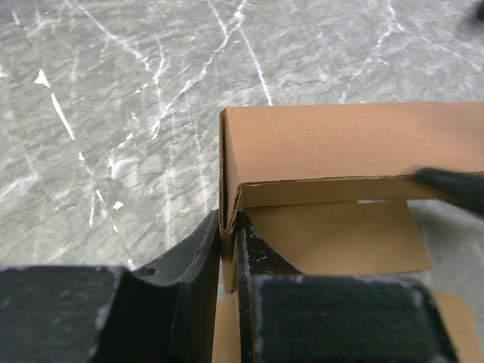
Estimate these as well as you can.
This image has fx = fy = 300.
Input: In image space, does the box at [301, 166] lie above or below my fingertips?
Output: Above.
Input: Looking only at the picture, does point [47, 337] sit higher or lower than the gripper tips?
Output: Lower.
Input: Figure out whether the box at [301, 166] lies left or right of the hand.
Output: Right.
